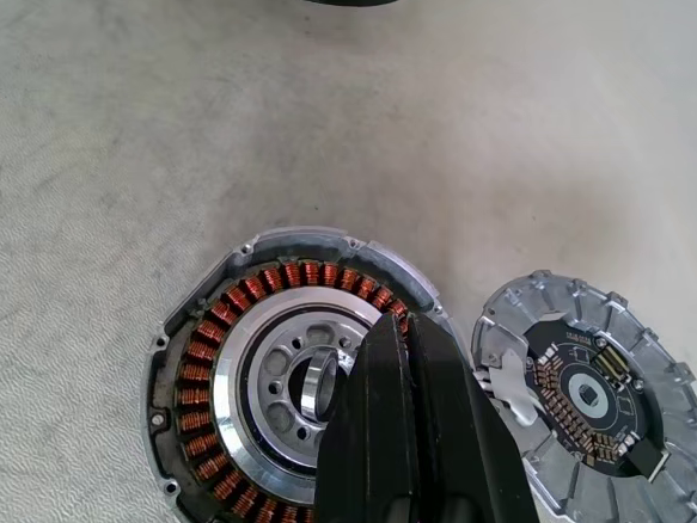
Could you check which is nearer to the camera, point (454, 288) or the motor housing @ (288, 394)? the motor housing @ (288, 394)
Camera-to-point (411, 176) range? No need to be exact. 8 inches
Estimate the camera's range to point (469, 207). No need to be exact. 8 inches
